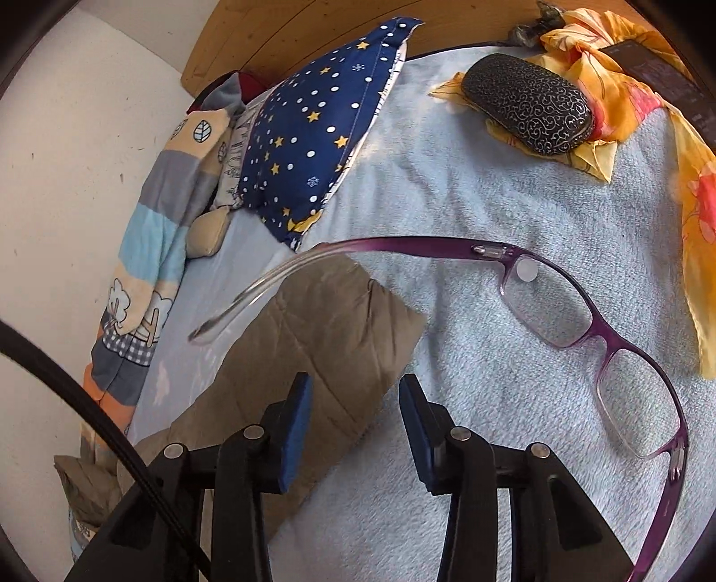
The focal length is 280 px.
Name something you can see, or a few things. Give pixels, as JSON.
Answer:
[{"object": "orange cloth", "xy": [627, 90]}, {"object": "wooden headboard", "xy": [278, 35]}]

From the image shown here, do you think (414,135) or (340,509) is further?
(414,135)

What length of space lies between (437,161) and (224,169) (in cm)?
45.7

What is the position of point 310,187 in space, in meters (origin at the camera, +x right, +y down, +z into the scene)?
(-0.045, -0.127, 0.267)

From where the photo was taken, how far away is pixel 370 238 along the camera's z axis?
203mm

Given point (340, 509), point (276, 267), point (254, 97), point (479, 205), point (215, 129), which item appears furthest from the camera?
point (254, 97)

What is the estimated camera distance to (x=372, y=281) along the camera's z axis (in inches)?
6.66

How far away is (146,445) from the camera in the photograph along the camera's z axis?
0.685ft

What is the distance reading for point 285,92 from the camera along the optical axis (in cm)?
28.5

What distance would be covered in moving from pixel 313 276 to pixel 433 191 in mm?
113

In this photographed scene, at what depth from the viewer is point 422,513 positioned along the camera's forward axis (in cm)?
11.0

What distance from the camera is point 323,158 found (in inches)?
10.05

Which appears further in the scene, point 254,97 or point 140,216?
point 254,97

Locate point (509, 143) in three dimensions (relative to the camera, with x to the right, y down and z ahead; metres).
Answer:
(0.116, -0.123, 0.152)

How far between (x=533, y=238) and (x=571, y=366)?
7.4 centimetres

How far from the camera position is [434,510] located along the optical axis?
0.353 feet

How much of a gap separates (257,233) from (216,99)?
32.6 centimetres

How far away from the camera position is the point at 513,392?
0.112 meters
